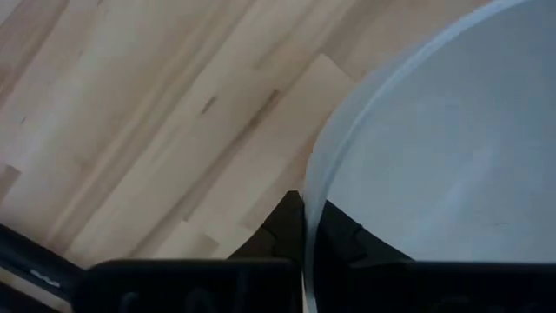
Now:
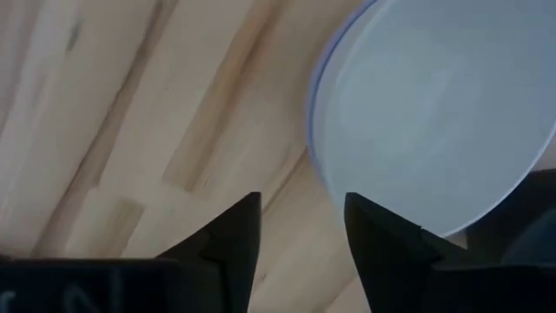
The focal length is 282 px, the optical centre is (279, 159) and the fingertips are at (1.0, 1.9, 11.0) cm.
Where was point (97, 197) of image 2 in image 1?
[185, 229]
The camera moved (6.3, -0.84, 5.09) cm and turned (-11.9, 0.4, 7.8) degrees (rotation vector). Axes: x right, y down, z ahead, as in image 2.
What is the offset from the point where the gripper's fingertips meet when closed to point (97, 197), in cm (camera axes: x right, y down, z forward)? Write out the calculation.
Match in image 1: (185, 229)
Lens distortion: small
With the camera's turn undone = (185, 229) rotated by (11.9, -0.4, -7.8) degrees = (192, 181)
Shift in x = 192 − 97 = 95 px
Pixels from centre = 192 − 279 = -87 px
Depth = (focal length × move right − pixels from centre × move ahead) ÷ shift = (282 × 6.3 − (-87) × 5.09) ÷ 95 = (1776.6 − (-442.83)) ÷ 95 = 2219.43 ÷ 95 = 23.4 cm
Right of the camera ≈ -15.3 cm
Down from the camera ≈ 3.2 cm
From the fingertips = (right, down, depth) − fingertips = (-15.3, 3.2, 23.4) − (1.0, 1.9, 11.0) = (-16.3, 1.3, 12.4) cm
If I closed now, would that point be between the fingertips? no
